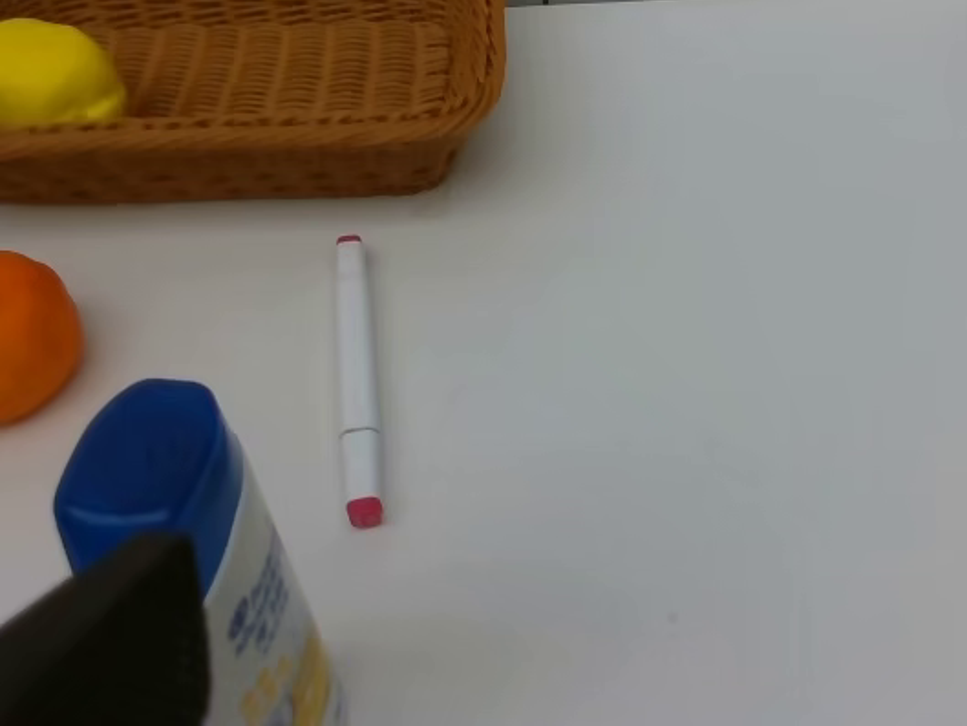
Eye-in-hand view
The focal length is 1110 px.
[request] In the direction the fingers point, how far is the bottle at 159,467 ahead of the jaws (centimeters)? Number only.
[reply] 11.9
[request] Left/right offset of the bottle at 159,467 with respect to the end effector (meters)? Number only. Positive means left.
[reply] +0.095
